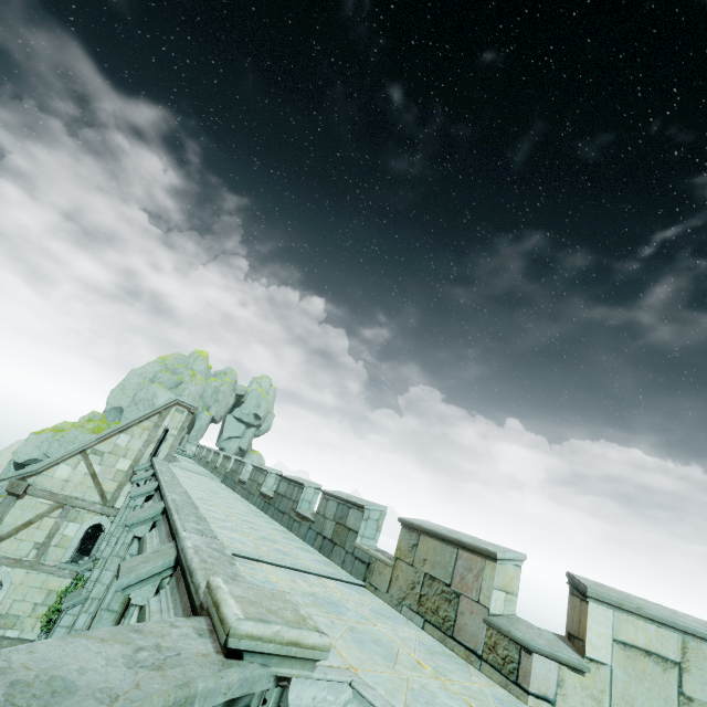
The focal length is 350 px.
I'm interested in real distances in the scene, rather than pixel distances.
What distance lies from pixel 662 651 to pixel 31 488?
21859 mm

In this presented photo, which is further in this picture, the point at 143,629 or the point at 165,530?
the point at 165,530

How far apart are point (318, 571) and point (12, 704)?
5721 millimetres

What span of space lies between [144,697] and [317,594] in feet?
13.2

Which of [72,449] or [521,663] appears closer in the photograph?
[521,663]

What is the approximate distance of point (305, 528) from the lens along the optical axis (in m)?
9.97

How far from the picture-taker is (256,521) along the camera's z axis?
33.4 feet

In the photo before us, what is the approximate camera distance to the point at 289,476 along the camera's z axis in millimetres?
12875

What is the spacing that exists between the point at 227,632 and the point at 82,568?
61.9 ft

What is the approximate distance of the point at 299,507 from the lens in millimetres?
11062

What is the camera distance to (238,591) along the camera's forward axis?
3234 millimetres

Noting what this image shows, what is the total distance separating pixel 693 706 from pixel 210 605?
18.3 feet

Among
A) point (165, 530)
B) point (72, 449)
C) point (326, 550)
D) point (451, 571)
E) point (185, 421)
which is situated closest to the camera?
point (451, 571)

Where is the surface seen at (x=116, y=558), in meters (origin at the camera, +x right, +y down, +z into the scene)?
(-7.24, 6.26, 10.80)

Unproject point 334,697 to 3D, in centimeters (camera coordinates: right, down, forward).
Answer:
(-16, 283, 291)

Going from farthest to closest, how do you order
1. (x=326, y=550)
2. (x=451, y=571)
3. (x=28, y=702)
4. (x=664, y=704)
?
(x=326, y=550), (x=451, y=571), (x=664, y=704), (x=28, y=702)

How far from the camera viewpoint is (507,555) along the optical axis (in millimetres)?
5250

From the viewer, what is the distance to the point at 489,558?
17.3 ft

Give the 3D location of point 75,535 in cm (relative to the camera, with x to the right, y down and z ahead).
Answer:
(-1300, 851, 1655)

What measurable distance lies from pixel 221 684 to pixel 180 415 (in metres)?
19.4

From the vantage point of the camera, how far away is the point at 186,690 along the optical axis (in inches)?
84.6

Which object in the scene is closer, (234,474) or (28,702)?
(28,702)

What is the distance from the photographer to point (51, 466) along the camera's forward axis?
54.2 ft
